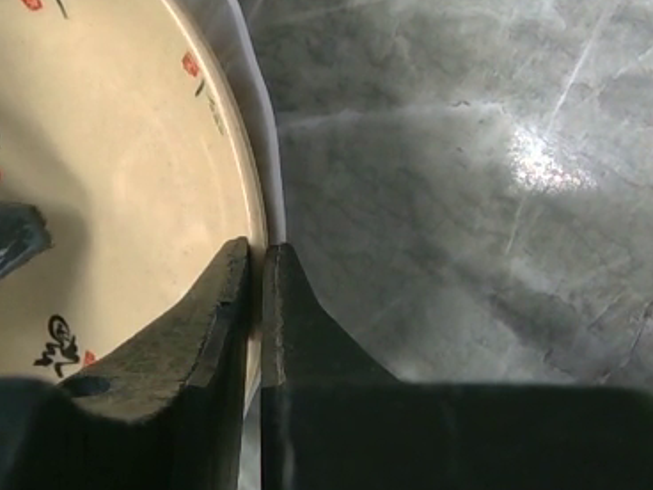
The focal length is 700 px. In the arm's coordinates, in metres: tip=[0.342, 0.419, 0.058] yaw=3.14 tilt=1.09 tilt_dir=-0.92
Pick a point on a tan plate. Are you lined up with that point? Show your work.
Tan plate: at (75, 94)
Spot straight below the gripper: (389, 234)
Gap right in the picture ≈ -0.080 m
Gap up in the picture ≈ 0.036 m
Picture right, in the arm's axes = (cos(yaw), sin(yaw)) = (cos(3.14), sin(3.14)) = (-1.000, 0.002)
Picture up, in the arm's axes = (-sin(yaw), cos(yaw)) = (-0.002, -1.000)
Move = gap right × picture right + gap up × picture up = -0.080 × (-1.000, 0.002) + 0.036 × (-0.002, -1.000) = (0.080, -0.036) m
New position = tip + move = (0.342, 0.419) + (0.080, -0.036) = (0.422, 0.383) m
Distance to move = √(0.080² + (-0.036)²) = 0.088 m
Lined up (within 0.02 m)? 0.088 ≥ 0.02, so no
